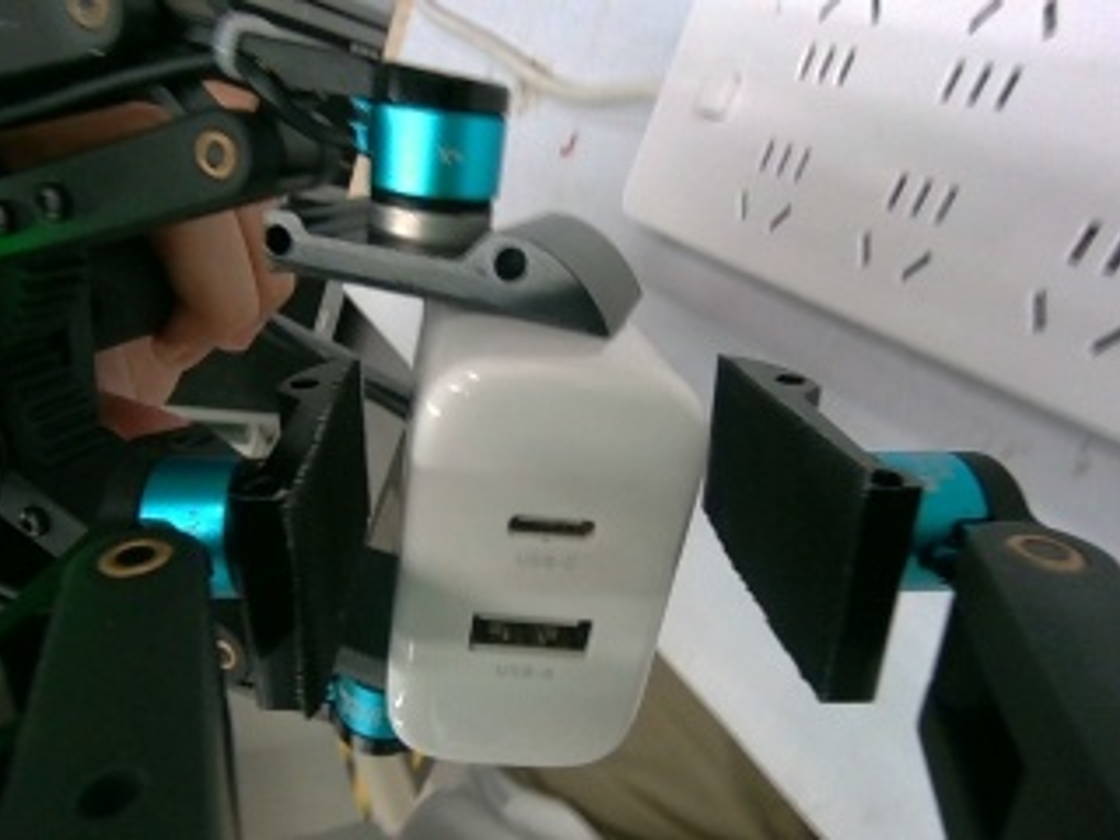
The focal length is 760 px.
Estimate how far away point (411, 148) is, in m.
0.071
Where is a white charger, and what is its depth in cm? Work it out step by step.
Pixel: (554, 425)
Endpoints: (405, 528), (676, 558)
Size in the image = sqrt((676 - 405)^2 + (558 - 528)^2) = 273 px
Real size: about 2.5 cm
Distance from the camera = focal length * real size / size in the image = 760 * 2.5 / 273 = 7.0 cm
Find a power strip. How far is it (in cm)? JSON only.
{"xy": [922, 155], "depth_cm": 17.2}
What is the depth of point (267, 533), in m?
0.090
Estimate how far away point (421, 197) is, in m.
0.074
